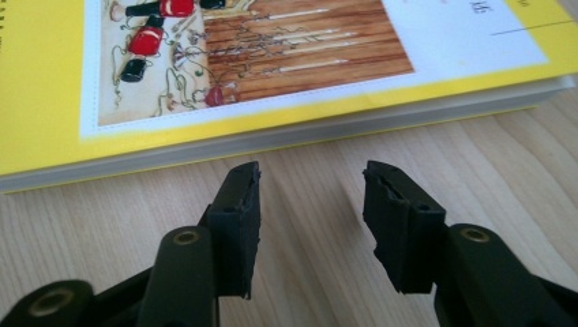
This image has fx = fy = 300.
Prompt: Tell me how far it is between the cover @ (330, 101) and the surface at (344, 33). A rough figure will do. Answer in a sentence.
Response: The direct distance between the cover @ (330, 101) and the surface at (344, 33) works out to 34 mm.

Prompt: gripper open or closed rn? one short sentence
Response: The gripper is open.

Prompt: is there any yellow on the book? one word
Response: Yes

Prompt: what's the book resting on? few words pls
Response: a light wood-grain surface

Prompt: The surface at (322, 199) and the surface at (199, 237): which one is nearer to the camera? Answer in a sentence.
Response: Comparing the surface at (322, 199) and the surface at (199, 237), the smaller distance from the camera belongs to the surface at (199, 237).

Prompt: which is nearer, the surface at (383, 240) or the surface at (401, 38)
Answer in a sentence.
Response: Between the surface at (383, 240) and the surface at (401, 38), the one closer to the camera is the surface at (383, 240).

